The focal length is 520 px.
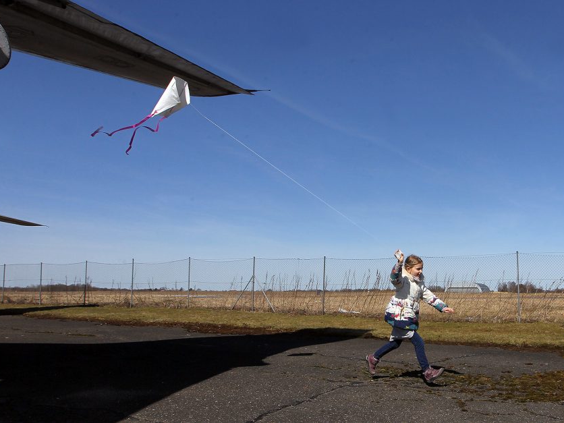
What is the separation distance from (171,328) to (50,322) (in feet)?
15.6

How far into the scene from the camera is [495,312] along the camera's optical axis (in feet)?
56.7

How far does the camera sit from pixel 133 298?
994 inches

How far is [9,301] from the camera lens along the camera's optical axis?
2986 centimetres

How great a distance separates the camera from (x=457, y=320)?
1604 cm

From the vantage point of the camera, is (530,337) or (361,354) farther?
(530,337)

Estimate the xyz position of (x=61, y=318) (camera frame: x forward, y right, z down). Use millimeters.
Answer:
(18138, -7611, 3697)

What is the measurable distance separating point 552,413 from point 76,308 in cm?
2177

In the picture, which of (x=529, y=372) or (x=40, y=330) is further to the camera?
(x=40, y=330)

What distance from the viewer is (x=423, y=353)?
250 inches

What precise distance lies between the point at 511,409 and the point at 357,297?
14.7 meters

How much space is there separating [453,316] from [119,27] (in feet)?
45.6

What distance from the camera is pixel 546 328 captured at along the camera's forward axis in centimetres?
1350

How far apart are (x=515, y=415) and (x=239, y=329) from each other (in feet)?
32.8

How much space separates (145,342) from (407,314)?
6527mm

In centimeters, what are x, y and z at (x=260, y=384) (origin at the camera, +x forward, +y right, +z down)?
(638, -26, 210)

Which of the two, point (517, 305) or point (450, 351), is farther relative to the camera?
point (517, 305)

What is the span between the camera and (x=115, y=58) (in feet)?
23.7

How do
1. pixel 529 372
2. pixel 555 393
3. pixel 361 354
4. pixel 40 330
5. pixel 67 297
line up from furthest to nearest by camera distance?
pixel 67 297 → pixel 40 330 → pixel 361 354 → pixel 529 372 → pixel 555 393

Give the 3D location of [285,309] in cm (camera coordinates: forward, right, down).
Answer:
(1991, 12, 371)

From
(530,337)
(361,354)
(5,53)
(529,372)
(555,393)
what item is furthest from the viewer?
(530,337)

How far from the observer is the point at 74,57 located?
24.1 ft

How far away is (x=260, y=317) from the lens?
17.9 meters
